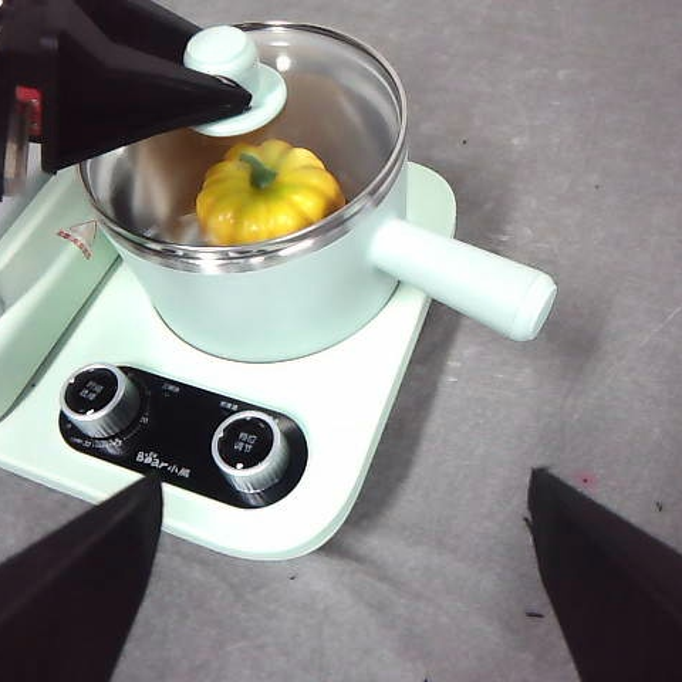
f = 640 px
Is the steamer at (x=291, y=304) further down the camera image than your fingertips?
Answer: No.
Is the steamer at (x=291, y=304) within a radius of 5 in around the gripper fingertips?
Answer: No.
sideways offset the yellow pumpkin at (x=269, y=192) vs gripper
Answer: It's 4.0 cm to the left.
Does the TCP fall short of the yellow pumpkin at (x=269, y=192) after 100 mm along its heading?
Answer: Yes.
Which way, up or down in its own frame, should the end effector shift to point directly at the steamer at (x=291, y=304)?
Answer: Shift down.
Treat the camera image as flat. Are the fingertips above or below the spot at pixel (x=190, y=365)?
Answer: The fingertips appear below the spot at pixel (x=190, y=365) in the camera image.
